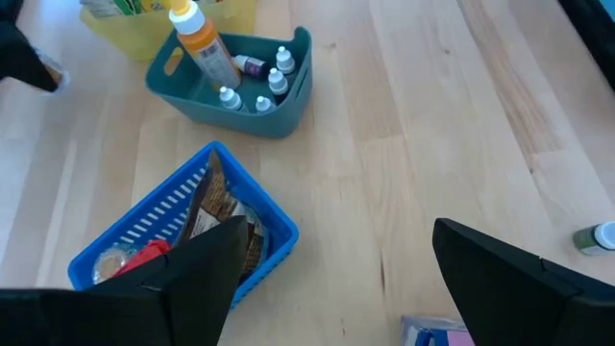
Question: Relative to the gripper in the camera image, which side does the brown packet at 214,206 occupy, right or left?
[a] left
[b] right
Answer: a

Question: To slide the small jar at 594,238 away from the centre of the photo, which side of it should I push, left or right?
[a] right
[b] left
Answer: b

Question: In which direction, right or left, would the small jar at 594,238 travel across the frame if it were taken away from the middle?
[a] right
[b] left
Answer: a

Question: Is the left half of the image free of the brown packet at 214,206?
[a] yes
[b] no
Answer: b

